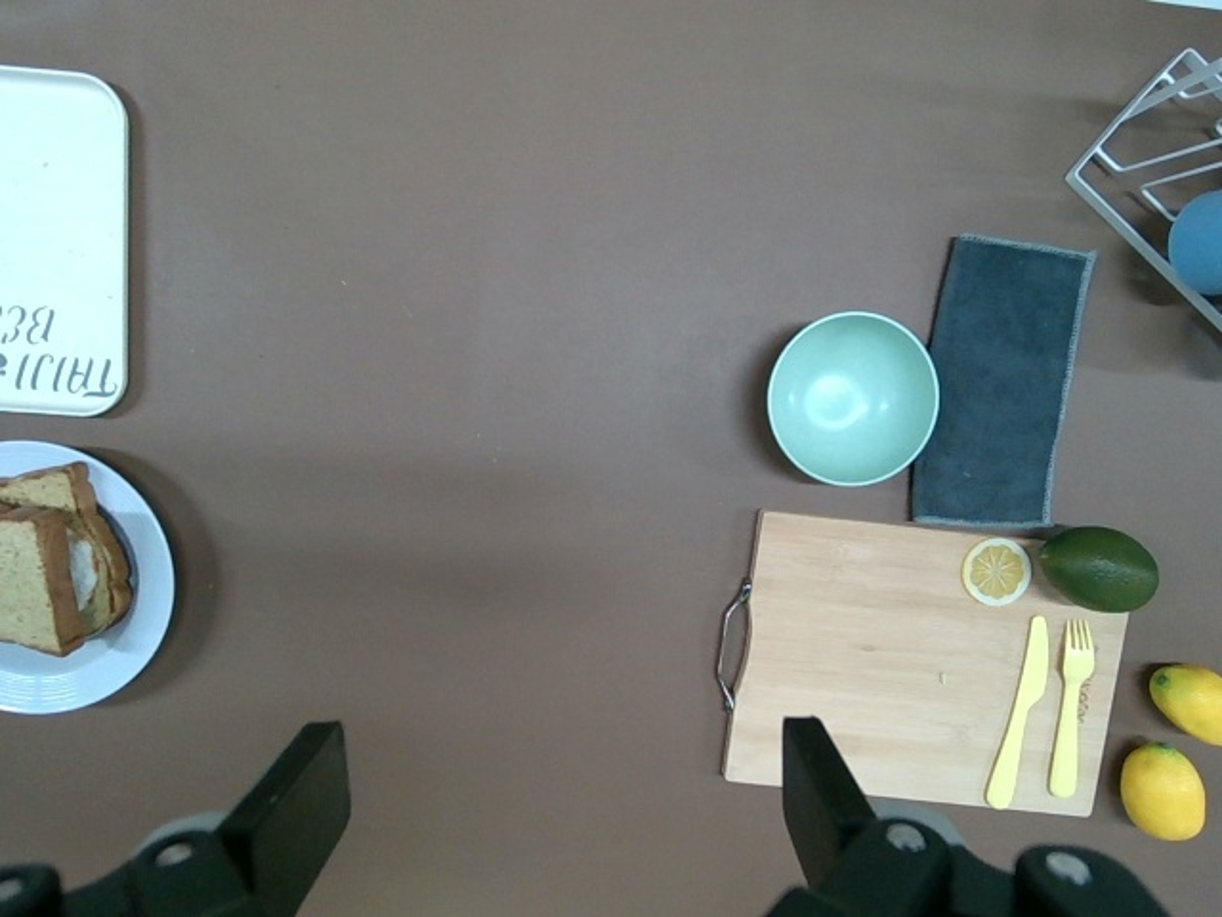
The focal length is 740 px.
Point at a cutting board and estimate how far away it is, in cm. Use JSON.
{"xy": [871, 640], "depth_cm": 62.2}
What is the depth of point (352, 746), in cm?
63.0
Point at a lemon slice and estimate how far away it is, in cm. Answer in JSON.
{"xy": [995, 564], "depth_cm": 61.7}
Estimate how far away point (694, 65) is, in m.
0.584
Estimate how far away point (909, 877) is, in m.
0.095
